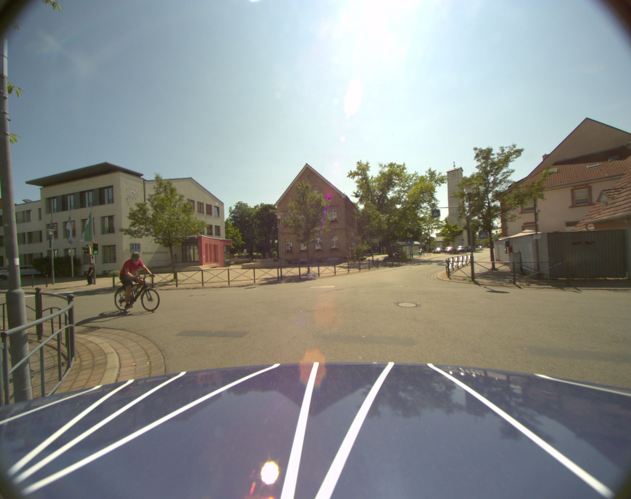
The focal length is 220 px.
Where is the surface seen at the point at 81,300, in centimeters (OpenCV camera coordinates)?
(-1099, 228, 1037)

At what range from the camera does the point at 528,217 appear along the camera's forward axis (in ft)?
77.8

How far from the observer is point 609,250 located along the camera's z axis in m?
8.89

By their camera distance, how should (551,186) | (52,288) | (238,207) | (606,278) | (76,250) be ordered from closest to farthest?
(606,278)
(52,288)
(551,186)
(76,250)
(238,207)

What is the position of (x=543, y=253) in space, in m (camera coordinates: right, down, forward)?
(9.73, 0.07, 9.51)

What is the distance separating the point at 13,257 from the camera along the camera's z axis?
35.3 meters

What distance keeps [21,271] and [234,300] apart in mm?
37066

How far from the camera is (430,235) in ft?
252

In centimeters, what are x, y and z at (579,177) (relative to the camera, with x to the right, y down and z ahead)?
(2551, -718, 2152)

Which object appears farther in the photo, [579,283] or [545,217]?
[545,217]

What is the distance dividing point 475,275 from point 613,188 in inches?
589

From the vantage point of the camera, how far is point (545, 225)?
74.9ft

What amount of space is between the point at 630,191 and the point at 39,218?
2425 inches

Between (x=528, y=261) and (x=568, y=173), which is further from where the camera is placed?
(x=568, y=173)

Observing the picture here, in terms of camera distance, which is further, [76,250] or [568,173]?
[76,250]

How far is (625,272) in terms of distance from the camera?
8726mm

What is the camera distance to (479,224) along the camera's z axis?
1476cm

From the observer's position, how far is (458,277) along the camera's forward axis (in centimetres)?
1255

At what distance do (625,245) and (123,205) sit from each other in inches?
1445

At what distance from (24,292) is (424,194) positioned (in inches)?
1749

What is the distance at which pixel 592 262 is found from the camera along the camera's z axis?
9044 mm

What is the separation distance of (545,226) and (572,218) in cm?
191

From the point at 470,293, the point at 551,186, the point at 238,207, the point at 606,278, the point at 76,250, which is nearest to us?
the point at 470,293
